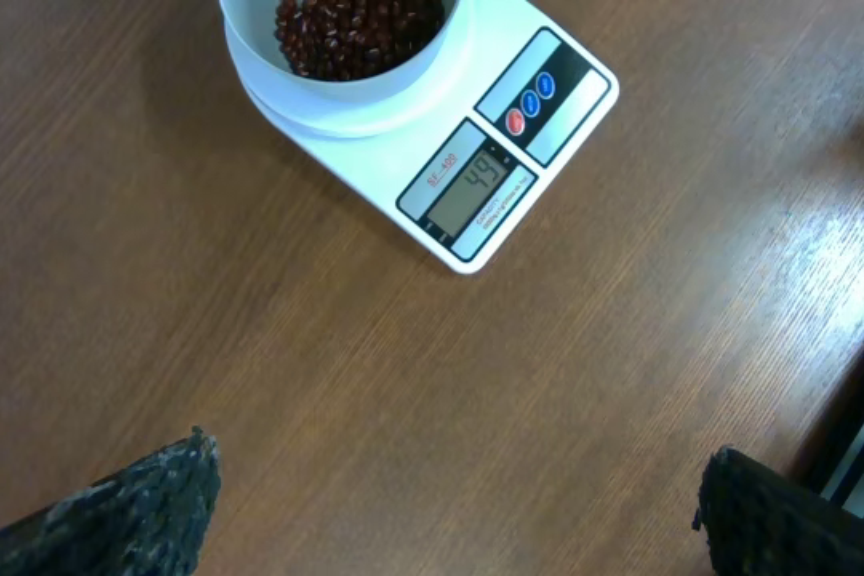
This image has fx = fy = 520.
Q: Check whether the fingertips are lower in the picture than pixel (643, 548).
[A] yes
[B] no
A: B
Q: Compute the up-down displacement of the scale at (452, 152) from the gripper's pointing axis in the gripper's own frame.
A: Up by 1.0 cm
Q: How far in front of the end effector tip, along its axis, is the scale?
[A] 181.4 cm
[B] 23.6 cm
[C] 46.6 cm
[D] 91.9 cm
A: B
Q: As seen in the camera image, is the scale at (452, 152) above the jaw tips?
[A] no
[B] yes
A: B
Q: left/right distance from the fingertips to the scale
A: Left by 1.0 cm
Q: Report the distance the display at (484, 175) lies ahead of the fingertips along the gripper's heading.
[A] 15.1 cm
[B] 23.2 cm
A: B
